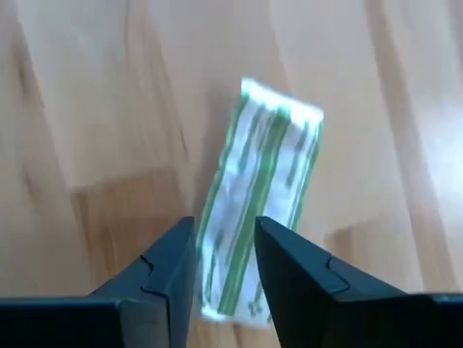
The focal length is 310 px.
Along the gripper's pointing direction, the green-striped strip lies ahead of the fingertips by 1.3 cm.
Aiming the tool tip at the green-striped strip without moving forward requires 1.2 cm right and 0.5 cm up.
